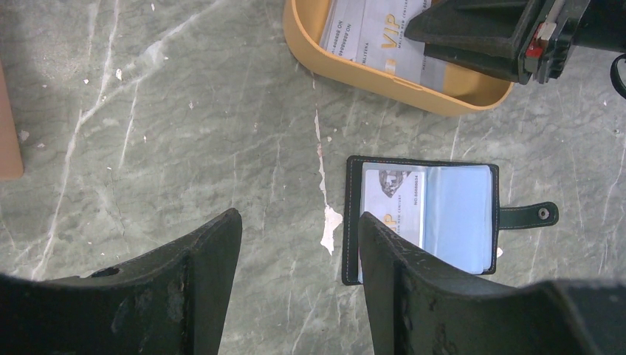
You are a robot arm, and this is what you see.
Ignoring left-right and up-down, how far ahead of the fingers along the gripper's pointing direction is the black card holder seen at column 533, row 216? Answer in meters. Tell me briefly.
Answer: About 0.094 metres, forward only.
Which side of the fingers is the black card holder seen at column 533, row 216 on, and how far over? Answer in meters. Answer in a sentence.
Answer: I'd say 0.228 metres right.
